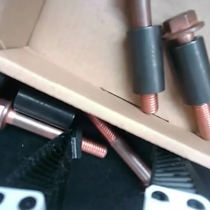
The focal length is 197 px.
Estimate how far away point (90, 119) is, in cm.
12.8
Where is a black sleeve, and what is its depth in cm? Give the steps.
Pixel: (43, 107)
Opposite edges: (16, 96), (72, 120)
Size in the image = sqrt((72 - 16)^2 + (120 - 96)^2) = 61 px
Physical size: about 3.6 cm
Depth = focal length * physical size / size in the image = 197 * 3.6 / 61 = 11.6 cm
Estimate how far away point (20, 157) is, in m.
0.136
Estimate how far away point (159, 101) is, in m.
0.132
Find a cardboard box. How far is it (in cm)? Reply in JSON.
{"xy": [81, 98], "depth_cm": 9.1}
